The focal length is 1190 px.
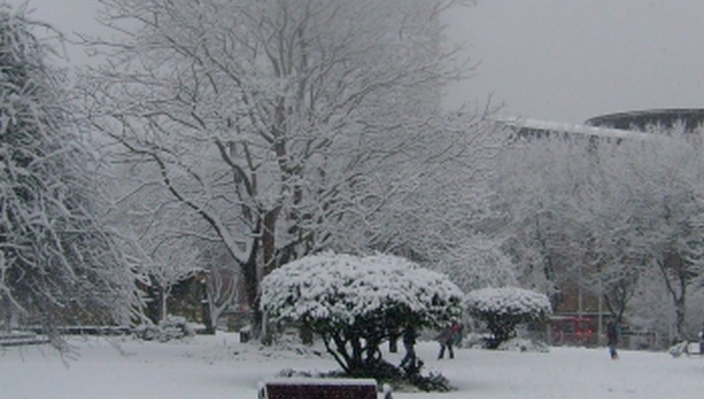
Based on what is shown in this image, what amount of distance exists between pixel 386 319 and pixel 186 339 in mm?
15862

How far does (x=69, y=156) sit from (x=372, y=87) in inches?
667

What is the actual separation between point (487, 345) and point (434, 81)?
8885 millimetres

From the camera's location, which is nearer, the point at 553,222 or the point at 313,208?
the point at 313,208

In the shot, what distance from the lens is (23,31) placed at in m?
11.8

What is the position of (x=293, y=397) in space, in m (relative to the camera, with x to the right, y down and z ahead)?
(-0.70, 2.38, 14.32)

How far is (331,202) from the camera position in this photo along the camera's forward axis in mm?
27681

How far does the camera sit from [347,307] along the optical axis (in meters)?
19.3

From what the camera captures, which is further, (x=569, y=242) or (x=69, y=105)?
(x=569, y=242)

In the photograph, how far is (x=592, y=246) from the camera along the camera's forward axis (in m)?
48.8

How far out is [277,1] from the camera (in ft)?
91.1

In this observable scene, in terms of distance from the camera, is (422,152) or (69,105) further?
(422,152)

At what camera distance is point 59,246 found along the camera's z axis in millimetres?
11049

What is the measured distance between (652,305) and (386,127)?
25.6 meters

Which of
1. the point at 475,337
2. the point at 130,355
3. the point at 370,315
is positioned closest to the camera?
the point at 370,315

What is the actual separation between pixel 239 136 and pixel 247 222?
2745mm

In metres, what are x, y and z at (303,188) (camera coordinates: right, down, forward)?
(-1.10, -0.26, 27.18)

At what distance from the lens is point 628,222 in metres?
46.7

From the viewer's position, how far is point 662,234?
4570cm

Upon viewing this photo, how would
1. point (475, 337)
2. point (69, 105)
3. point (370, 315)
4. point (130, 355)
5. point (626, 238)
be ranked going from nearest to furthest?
point (69, 105) → point (370, 315) → point (130, 355) → point (475, 337) → point (626, 238)

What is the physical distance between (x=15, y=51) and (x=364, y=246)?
54.3 feet

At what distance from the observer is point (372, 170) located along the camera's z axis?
28.0 metres

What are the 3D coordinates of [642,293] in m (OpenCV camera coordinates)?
(12.44, 4.02, 50.47)
